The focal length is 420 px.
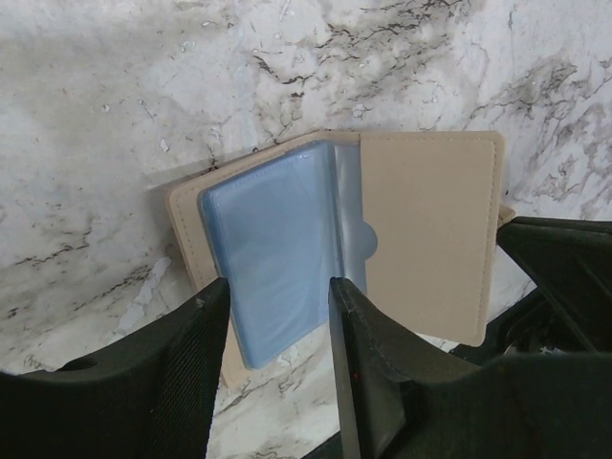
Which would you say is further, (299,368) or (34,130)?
(299,368)

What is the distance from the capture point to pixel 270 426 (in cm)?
24.3

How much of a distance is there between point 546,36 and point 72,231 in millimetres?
318

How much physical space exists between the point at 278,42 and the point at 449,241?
0.368ft

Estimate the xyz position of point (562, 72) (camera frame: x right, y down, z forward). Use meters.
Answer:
(0.195, -0.119, 0.316)

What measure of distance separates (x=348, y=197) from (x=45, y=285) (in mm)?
129

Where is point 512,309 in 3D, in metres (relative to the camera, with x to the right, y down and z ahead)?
(0.196, 0.076, 0.394)

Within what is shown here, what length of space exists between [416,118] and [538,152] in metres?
0.158

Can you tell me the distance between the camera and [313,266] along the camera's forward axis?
20.2cm

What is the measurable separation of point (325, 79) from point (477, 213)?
90 millimetres

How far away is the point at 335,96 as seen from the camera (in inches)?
7.75

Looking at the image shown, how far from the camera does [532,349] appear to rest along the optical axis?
44.3 centimetres

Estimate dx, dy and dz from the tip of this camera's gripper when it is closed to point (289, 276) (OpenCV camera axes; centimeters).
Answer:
(0.2, 0.2, 4.6)

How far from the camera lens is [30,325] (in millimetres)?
147

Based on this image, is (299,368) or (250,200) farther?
(299,368)

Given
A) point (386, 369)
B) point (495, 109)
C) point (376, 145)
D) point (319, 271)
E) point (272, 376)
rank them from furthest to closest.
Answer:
point (495, 109), point (272, 376), point (319, 271), point (376, 145), point (386, 369)

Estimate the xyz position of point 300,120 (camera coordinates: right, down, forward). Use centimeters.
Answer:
(-0.2, -5.0, 18.9)

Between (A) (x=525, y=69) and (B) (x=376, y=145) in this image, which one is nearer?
(B) (x=376, y=145)

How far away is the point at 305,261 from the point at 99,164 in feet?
0.321

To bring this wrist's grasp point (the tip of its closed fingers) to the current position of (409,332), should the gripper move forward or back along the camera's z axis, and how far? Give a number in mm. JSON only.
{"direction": "back", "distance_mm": 55}

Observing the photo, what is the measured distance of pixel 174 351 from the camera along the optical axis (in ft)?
0.267

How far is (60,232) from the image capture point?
0.144m

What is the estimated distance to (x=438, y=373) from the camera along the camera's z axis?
0.066m

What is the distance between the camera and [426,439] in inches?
2.04

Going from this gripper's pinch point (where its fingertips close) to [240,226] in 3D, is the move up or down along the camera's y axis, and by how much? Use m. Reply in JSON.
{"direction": "up", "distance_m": 0.022}

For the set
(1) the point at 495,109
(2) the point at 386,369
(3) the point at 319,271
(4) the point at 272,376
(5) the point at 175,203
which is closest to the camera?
(2) the point at 386,369

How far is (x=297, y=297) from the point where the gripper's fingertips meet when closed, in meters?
0.056
